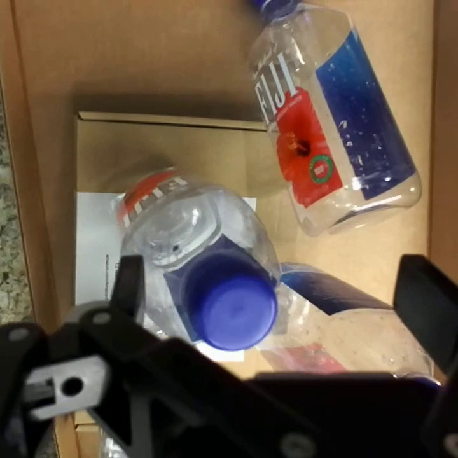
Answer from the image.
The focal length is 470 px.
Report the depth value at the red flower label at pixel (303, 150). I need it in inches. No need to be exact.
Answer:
11
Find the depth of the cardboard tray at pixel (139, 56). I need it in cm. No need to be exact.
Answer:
33
